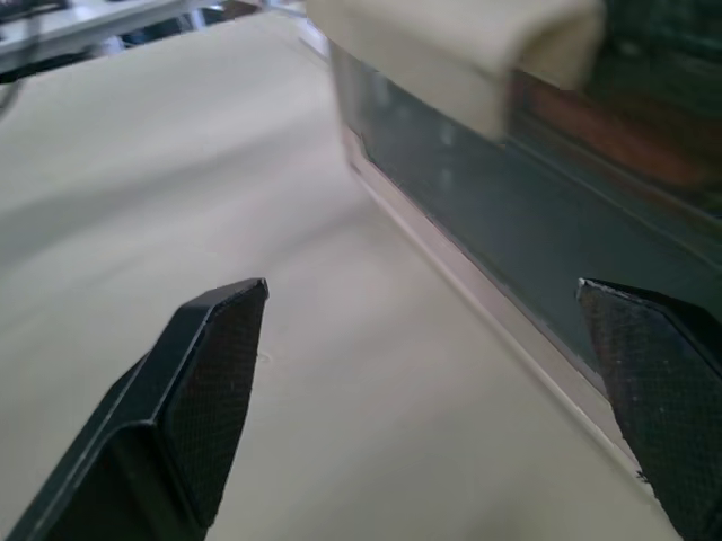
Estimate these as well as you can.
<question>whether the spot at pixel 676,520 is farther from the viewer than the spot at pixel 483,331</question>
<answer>no</answer>
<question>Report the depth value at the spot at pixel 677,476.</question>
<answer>6.9 centimetres</answer>
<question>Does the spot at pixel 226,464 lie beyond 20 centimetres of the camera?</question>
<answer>no</answer>
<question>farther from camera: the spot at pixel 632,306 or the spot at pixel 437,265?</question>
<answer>the spot at pixel 437,265</answer>
